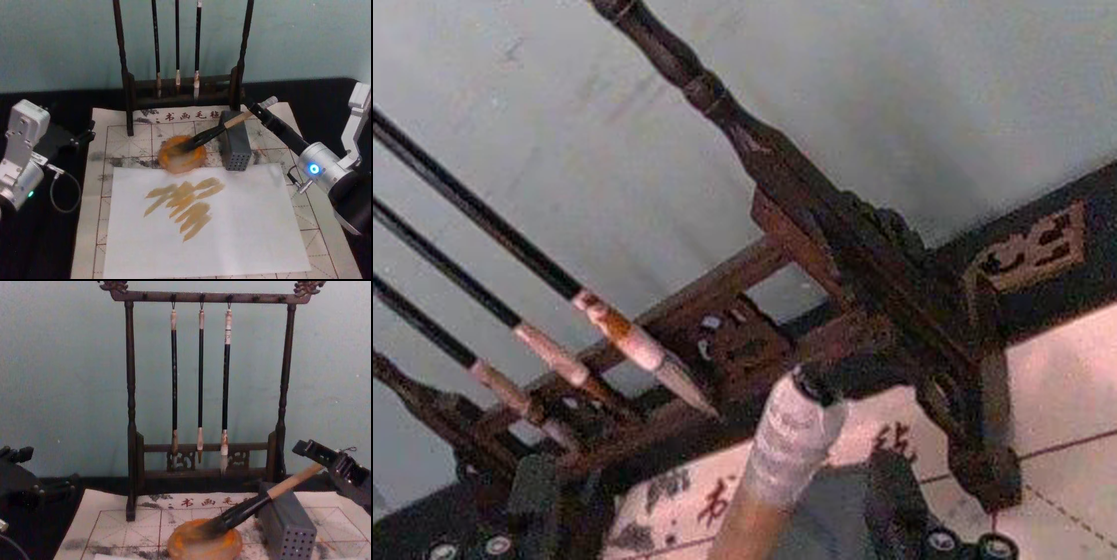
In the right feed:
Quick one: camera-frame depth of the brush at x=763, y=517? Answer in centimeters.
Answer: About 16.9 centimeters.
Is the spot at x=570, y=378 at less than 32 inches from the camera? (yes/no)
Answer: Yes.
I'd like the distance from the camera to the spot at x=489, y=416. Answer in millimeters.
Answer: Maybe 398 millimeters.
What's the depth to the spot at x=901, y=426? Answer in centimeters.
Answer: Close to 33.2 centimeters.
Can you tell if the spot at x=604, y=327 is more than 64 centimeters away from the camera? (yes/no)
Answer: No.
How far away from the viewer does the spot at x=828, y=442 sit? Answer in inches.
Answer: About 6.1 inches from the camera.
